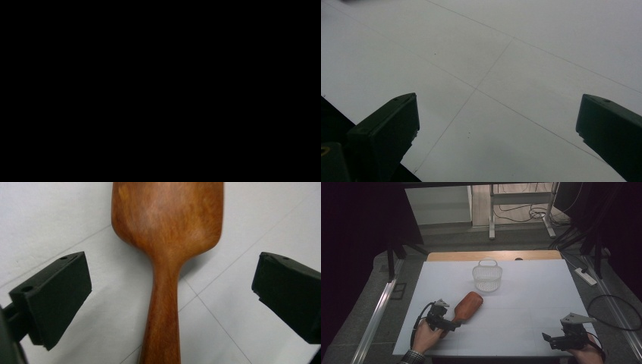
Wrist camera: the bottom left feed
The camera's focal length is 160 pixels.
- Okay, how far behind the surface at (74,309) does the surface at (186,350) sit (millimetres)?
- ~54 millimetres
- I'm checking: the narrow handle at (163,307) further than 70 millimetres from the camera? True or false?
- true
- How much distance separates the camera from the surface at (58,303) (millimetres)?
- ~64 millimetres
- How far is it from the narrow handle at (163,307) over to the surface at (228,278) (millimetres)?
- ~85 millimetres
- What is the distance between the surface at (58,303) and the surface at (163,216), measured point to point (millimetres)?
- ~64 millimetres
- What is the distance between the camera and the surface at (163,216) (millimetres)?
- ~88 millimetres
